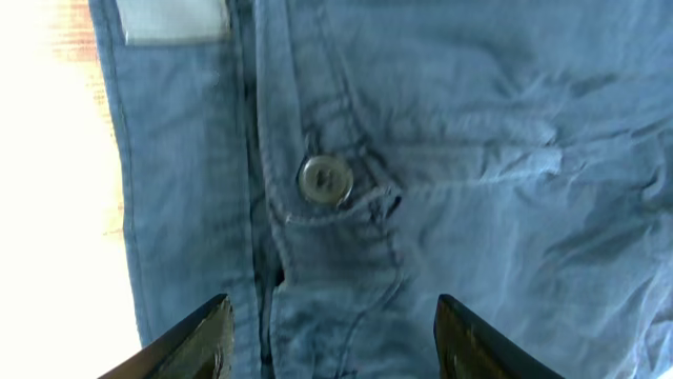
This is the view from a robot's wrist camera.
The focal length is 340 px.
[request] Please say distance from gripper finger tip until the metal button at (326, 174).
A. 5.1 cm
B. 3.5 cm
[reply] A. 5.1 cm
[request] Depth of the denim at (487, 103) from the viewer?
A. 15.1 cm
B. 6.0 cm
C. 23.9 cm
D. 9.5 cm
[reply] A. 15.1 cm
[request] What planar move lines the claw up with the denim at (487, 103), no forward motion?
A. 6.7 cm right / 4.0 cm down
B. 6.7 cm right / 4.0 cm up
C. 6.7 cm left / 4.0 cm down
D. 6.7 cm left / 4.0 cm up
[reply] B. 6.7 cm right / 4.0 cm up
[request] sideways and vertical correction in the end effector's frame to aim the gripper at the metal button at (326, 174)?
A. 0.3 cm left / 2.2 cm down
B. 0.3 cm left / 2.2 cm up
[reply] B. 0.3 cm left / 2.2 cm up
